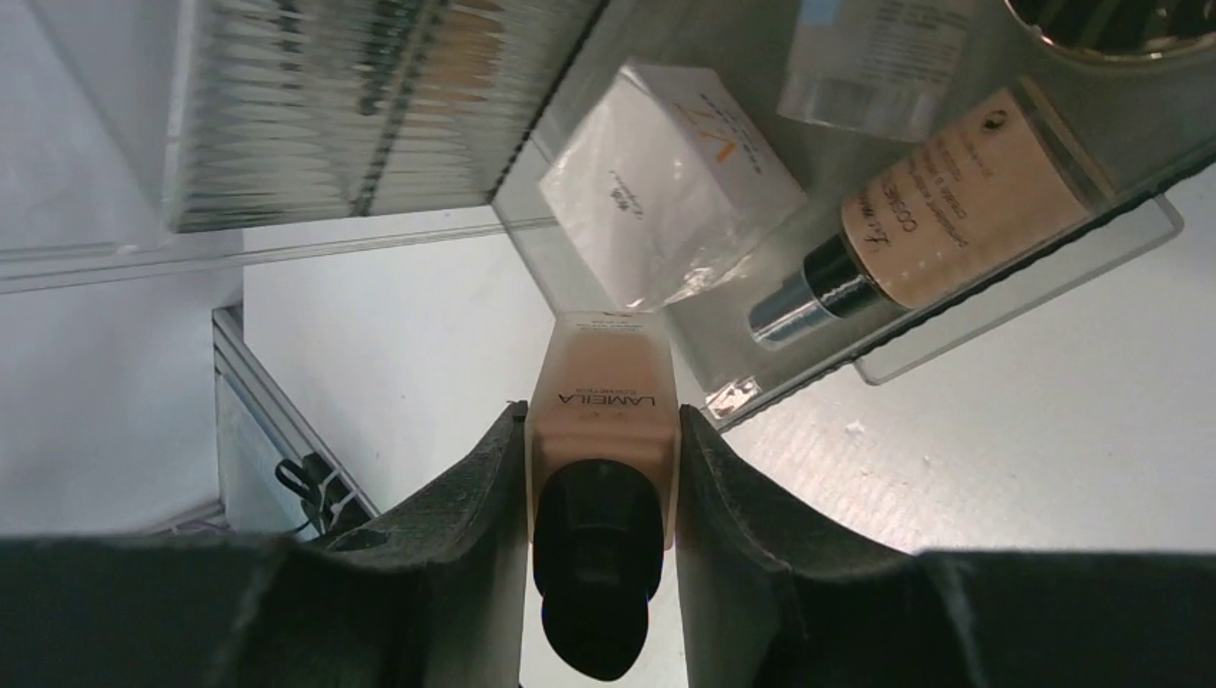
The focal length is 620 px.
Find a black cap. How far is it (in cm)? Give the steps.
Position in the image: (597, 538)
Endpoints: (534, 569), (660, 569)
Size in the image = 660 - 534 = 126 px
True size ~ 2.2 cm
Distance = focal length * true size / size in the image = 620 * 2.2 / 126 = 10.8 cm
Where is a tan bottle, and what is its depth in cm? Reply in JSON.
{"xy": [990, 192], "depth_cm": 13.7}
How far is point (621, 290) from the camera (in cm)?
19.4
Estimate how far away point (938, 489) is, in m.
0.198
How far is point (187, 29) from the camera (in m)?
0.114
